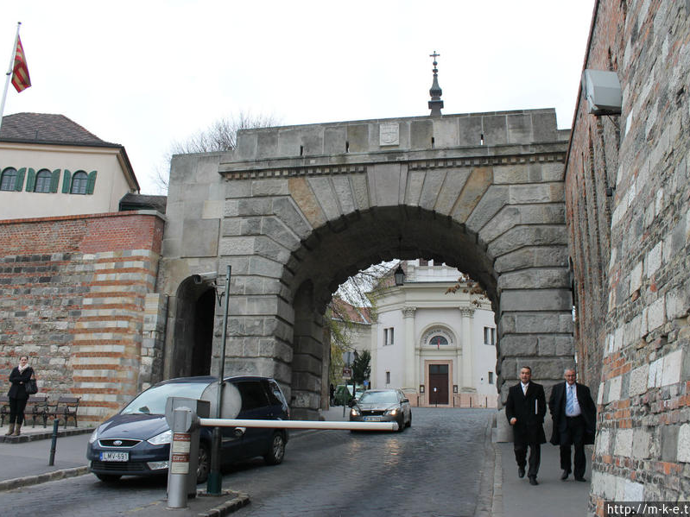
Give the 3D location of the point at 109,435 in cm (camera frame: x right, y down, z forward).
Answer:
(-317, 238, 852)

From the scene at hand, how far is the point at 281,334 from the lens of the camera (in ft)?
47.0

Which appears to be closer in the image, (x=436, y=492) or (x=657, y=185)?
(x=657, y=185)

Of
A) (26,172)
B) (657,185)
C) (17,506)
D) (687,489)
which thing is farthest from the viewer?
(26,172)

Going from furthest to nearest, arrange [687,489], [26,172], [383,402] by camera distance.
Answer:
[26,172]
[383,402]
[687,489]

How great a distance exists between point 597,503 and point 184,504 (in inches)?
164

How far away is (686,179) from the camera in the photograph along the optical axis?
4435mm

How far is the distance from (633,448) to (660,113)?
9.00 ft

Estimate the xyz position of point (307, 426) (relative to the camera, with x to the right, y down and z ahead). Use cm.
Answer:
(-40, 176, 656)

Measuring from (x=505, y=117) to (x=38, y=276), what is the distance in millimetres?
12042

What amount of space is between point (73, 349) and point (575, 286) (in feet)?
37.5

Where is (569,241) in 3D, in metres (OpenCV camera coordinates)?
(4.57, -0.35, 12.67)

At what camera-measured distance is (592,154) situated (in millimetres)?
9339

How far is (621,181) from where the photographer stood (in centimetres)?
618

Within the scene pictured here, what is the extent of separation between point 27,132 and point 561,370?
76.9 ft

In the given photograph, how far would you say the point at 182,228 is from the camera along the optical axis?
15.7 m

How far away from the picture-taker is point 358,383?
5505cm

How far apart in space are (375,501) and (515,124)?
9.35 m

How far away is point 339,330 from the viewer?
30527 millimetres

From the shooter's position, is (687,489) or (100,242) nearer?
(687,489)

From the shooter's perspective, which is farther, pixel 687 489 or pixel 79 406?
pixel 79 406

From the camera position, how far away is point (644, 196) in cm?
532

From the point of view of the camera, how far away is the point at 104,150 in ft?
81.2
